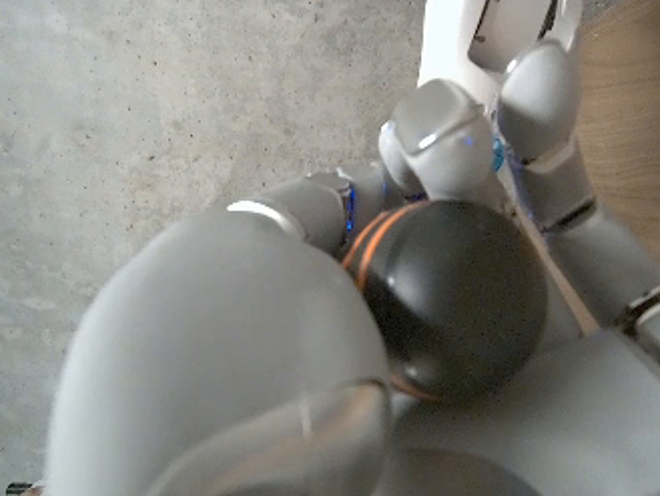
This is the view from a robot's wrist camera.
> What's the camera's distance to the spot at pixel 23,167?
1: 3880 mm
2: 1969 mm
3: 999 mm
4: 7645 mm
3: 999 mm
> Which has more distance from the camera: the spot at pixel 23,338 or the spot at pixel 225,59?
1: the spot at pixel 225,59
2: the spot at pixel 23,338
2: the spot at pixel 23,338
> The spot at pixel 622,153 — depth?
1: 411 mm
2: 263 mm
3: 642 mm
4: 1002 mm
1: 411 mm
